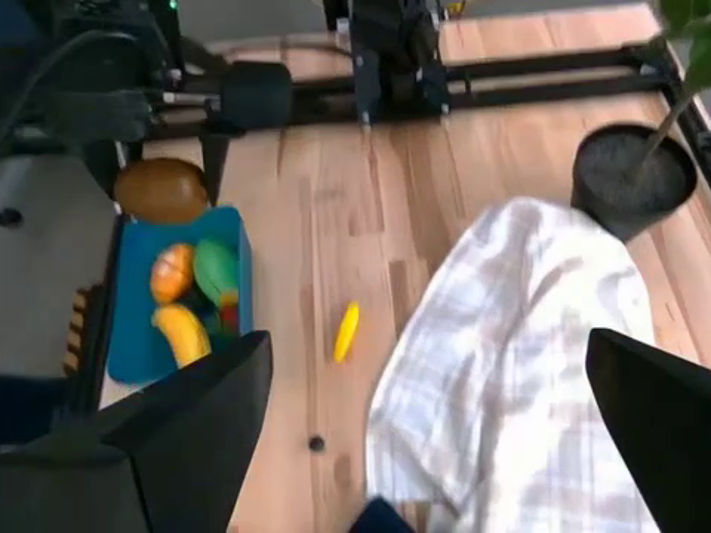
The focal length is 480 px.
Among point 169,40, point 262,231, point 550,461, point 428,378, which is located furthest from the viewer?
point 262,231

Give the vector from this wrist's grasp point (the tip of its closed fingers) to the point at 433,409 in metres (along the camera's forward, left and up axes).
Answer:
(0.369, -0.060, -0.125)

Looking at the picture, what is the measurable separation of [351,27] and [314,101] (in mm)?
136

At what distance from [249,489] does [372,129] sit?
463 mm

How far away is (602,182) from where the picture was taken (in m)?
0.484

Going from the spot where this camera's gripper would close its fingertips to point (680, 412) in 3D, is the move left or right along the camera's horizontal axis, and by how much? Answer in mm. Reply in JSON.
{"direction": "right", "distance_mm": 33}

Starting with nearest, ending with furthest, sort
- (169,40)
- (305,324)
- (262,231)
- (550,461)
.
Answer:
(169,40) < (550,461) < (305,324) < (262,231)

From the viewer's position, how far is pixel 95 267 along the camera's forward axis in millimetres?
1591

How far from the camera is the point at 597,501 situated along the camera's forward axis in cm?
40.6

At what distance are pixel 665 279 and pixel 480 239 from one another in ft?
0.710

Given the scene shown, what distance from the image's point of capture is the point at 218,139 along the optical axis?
0.325 m

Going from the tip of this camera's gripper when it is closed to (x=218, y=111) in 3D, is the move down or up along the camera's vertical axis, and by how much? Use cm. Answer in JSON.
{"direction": "up", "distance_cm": 11.7}

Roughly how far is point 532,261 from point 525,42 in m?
0.391

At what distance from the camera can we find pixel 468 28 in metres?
0.726

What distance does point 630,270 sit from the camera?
0.505m

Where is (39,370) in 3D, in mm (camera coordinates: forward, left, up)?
(1446, 916, -303)

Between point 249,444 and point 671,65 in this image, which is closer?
point 249,444

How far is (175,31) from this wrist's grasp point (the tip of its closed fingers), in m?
0.277

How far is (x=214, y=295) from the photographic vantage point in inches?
20.45

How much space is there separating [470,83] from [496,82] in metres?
0.042

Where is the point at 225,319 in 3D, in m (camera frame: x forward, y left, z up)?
(0.516, 0.136, -0.056)

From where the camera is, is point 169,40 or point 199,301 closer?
point 169,40

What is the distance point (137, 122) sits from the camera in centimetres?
26.5

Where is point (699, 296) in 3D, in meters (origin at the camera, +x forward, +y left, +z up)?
(0.505, -0.384, -0.034)

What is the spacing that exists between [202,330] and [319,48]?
0.466m

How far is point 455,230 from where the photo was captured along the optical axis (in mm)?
573
